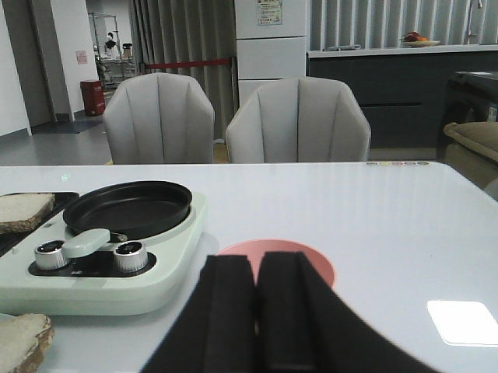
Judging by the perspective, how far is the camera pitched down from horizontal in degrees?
20°
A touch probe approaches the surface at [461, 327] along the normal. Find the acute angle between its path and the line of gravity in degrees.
0°
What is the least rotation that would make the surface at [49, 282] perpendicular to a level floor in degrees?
83°
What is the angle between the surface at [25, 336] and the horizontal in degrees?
14°
